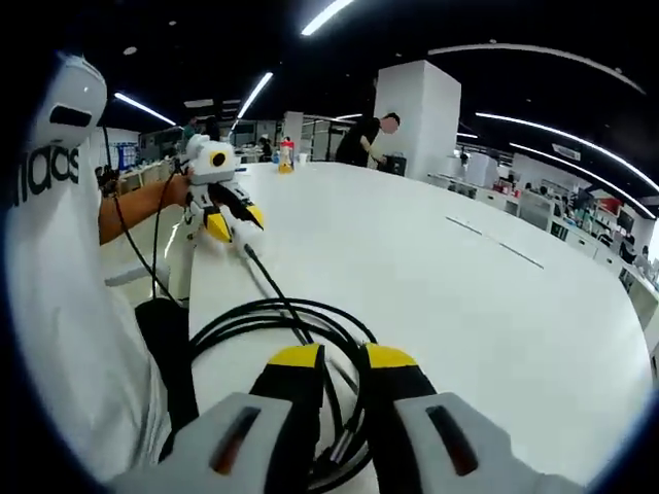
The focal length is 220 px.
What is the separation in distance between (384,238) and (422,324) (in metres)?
0.201

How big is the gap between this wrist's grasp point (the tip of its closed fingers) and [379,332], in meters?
0.053

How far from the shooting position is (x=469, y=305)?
0.214 metres

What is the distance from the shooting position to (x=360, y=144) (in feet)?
7.632

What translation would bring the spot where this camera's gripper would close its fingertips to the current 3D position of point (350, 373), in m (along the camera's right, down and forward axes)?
(-0.004, 0.030, 0.009)

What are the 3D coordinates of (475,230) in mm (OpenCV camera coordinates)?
(343, -55, 481)

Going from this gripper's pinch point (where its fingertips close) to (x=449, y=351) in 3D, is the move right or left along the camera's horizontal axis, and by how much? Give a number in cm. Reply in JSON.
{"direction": "right", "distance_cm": 8.1}

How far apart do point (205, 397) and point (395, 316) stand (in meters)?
0.174

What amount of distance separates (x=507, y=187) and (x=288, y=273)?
3.164 meters

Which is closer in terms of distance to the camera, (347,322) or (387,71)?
(347,322)

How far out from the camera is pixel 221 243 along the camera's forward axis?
29.1 cm

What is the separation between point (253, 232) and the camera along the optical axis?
0.884ft

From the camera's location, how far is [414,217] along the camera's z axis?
0.504m

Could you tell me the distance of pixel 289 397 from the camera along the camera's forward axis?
0.063 meters

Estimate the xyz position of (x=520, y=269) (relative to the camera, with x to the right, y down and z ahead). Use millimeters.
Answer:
(341, 33, 309)

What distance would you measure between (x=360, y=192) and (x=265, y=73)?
466.3 centimetres

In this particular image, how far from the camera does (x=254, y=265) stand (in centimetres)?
25.0

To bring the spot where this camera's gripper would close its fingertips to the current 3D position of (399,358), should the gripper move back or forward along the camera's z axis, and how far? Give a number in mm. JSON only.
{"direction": "back", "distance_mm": 36}

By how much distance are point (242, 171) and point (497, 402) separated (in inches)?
51.41

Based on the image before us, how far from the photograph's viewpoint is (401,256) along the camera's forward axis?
309 mm

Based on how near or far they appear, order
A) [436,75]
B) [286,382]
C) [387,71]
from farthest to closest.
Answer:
[387,71] → [436,75] → [286,382]

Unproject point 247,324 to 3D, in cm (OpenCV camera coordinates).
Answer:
(-7.9, 6.2, 16.5)

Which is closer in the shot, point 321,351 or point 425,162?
point 321,351

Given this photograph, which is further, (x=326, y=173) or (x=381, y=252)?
(x=326, y=173)

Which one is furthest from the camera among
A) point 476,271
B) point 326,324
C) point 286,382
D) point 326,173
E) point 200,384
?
point 326,173

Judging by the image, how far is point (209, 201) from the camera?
0.903 ft

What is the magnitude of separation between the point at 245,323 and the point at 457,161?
9.733 feet
